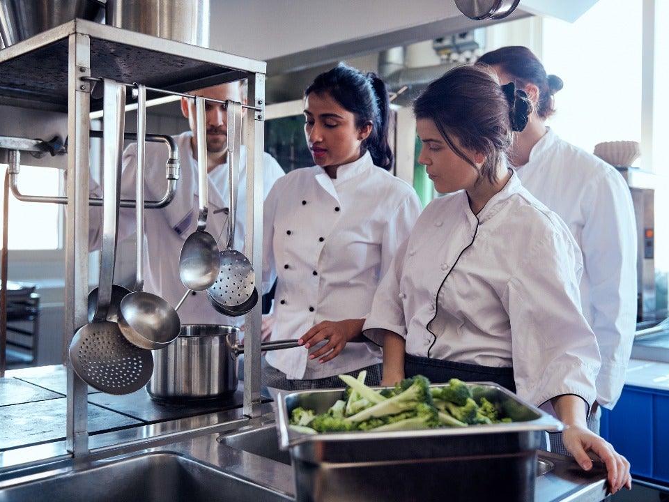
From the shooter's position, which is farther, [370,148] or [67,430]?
[370,148]

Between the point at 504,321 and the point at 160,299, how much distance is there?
65 centimetres

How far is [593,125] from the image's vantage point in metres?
4.06

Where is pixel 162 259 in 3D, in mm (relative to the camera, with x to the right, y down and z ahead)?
(-535, 25, 2217)

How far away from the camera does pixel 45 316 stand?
5.47m

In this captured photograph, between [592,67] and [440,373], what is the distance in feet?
10.6

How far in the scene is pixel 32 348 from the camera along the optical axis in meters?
5.02

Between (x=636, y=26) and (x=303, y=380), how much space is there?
3.02 m

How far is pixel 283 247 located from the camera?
2.06m

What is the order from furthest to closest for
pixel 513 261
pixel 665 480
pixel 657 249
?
pixel 657 249 → pixel 665 480 → pixel 513 261

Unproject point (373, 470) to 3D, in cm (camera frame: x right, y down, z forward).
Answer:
(4, 22, 73)

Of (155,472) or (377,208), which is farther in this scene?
(377,208)

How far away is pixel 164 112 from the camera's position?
5.30 meters

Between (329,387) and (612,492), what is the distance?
1059 millimetres

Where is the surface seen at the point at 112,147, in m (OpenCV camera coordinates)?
(-0.35, -0.16, 1.14)

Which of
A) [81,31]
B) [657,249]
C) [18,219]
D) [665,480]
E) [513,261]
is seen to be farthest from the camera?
[18,219]

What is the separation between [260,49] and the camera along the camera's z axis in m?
3.35

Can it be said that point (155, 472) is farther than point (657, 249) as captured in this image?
No

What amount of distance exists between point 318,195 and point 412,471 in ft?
4.57

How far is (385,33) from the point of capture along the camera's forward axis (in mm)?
2777

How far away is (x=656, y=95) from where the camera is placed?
12.4 ft

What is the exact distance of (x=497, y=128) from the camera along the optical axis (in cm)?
144

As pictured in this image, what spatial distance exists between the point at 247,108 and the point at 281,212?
2.44 ft
